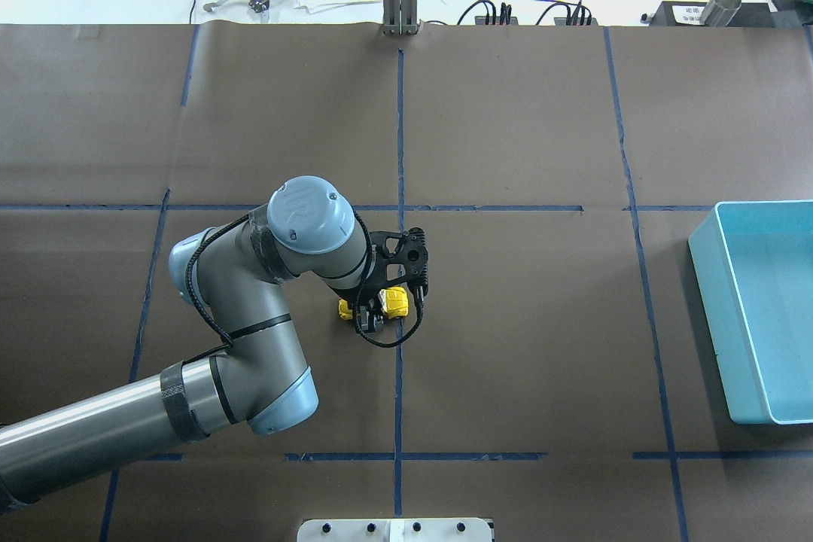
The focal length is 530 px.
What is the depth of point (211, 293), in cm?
53.4
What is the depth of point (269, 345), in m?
0.532
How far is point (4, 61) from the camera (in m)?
1.002
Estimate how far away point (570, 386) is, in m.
0.794
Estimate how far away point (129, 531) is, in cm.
71.6
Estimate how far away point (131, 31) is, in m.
1.032
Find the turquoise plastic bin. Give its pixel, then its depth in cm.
(796, 294), 83.9 cm
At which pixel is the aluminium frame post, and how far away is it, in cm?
(400, 17), 99.0 cm
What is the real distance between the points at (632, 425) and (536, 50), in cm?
70.7
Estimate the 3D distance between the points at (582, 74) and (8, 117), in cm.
105.7
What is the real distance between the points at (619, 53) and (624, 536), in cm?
84.8
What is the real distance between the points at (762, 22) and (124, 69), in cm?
127.3
